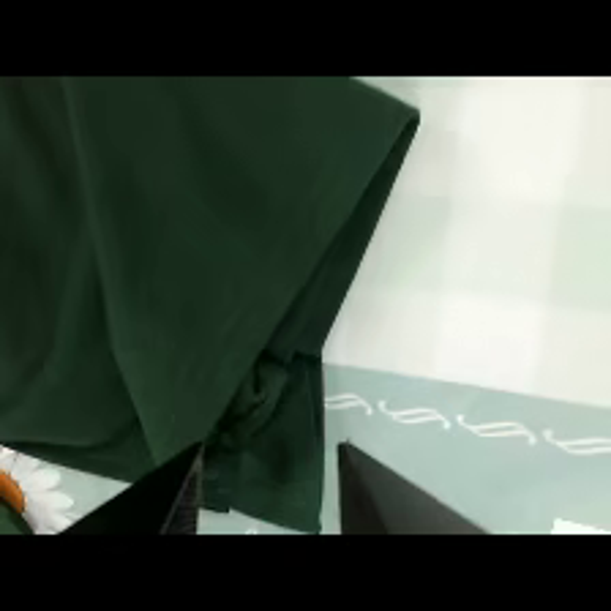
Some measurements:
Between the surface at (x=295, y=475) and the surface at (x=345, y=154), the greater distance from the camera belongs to the surface at (x=295, y=475).
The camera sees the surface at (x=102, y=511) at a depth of 142 millimetres.
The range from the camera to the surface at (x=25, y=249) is 328 millimetres.
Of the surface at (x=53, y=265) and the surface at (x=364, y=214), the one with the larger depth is the surface at (x=53, y=265).
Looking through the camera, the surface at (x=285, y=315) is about 276 millimetres away.
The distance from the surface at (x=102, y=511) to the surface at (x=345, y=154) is 162 millimetres.
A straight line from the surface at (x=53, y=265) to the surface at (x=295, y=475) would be 165 millimetres long.
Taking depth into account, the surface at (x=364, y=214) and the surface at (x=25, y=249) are 182 millimetres apart.
